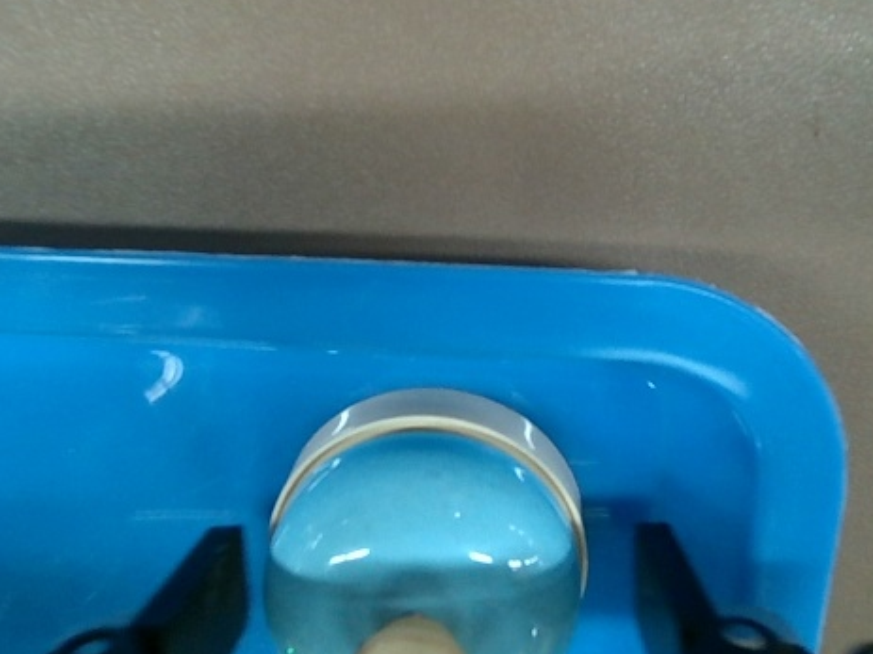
### gripper to the blue tray seen at (x=91, y=408): go left or go right?
Left.

### by how far is the blue tray seen at (x=91, y=408) above or below the gripper axis in the wrist cam image
In centimetres, please. Roughly is fine.
Up: 3 cm.

### Give the depth of the blue tray seen at (x=91, y=408) relative to the camera. In centimetres, please. Roughly is fine.
15 cm.

